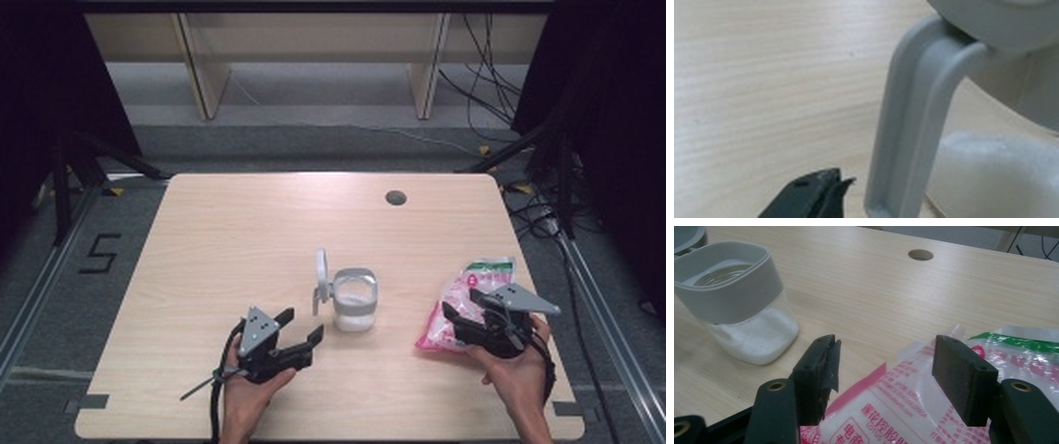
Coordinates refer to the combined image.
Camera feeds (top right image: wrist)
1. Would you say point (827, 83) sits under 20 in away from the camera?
yes
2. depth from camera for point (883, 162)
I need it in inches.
5.9 in
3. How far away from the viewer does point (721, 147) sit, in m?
0.227 m
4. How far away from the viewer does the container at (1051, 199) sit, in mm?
153 mm
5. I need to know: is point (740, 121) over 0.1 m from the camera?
yes
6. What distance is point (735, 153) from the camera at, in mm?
224 mm
